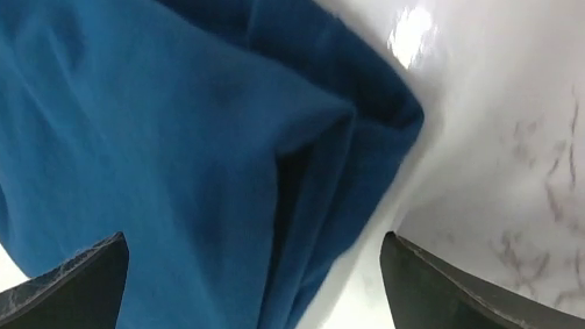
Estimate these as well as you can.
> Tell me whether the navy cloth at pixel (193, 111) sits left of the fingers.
Yes.
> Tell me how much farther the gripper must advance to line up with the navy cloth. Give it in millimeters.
24
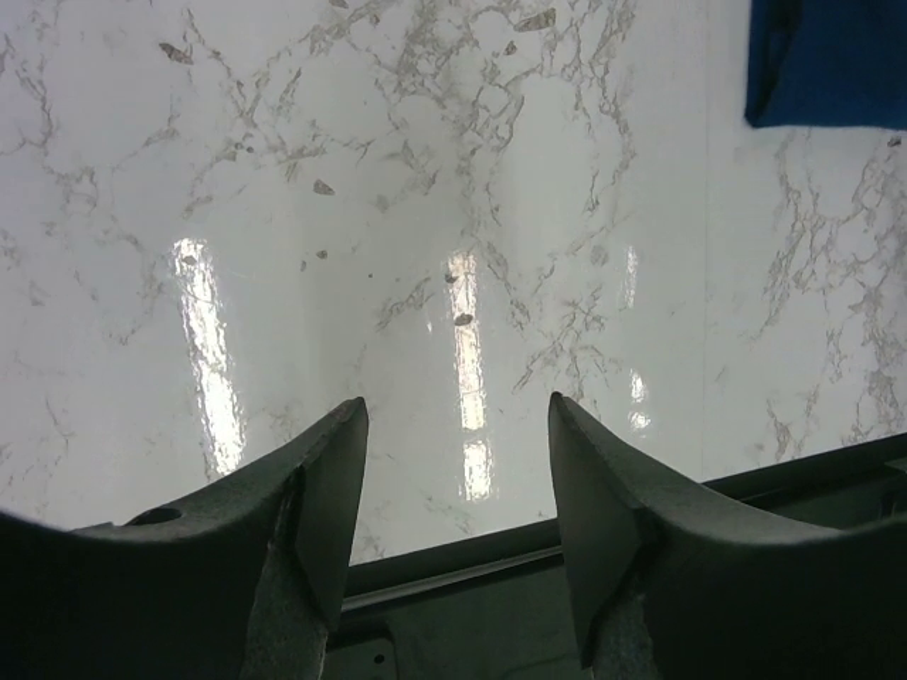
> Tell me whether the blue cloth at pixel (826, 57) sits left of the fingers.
No.
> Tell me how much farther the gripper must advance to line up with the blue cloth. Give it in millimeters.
283
